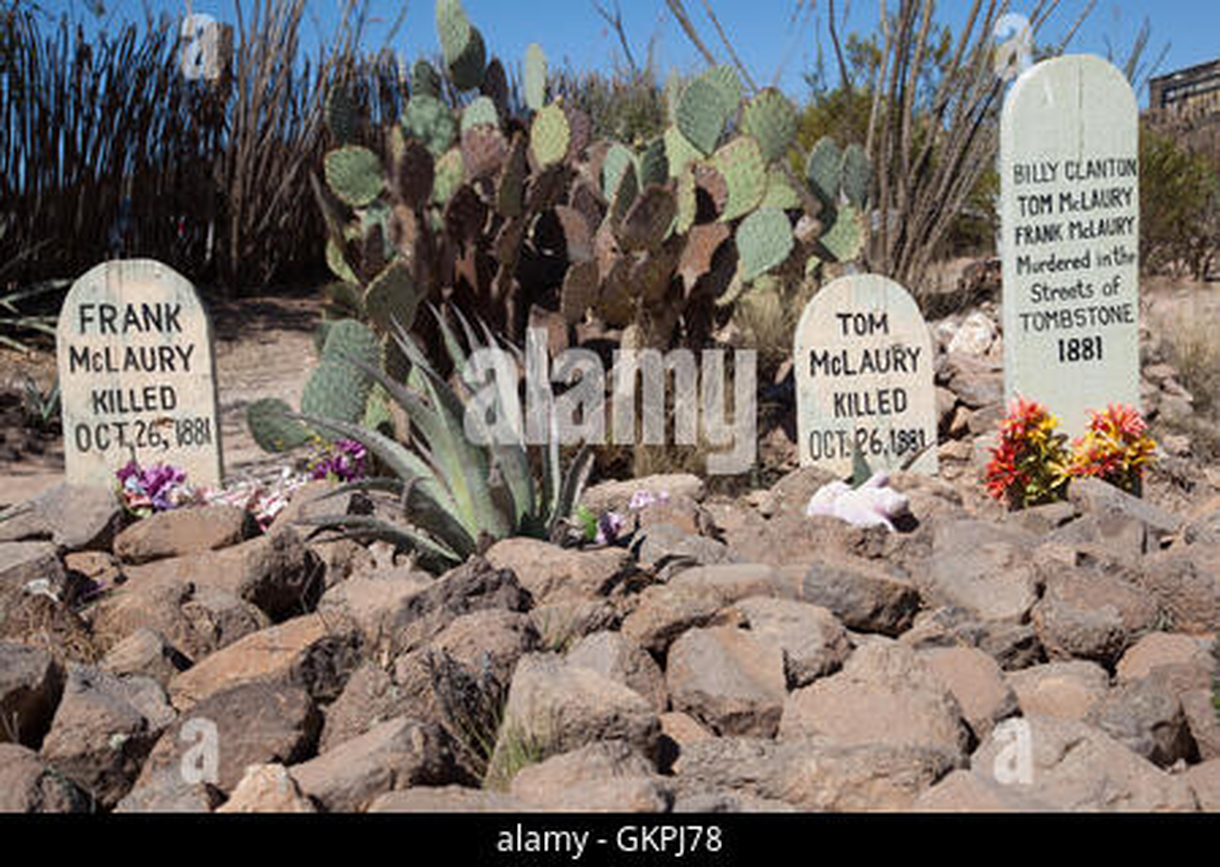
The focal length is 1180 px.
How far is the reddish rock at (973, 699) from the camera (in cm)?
205.5
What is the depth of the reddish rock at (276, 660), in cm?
224.0
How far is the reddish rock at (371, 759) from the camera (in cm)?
170.4
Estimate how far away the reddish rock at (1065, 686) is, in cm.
212.1
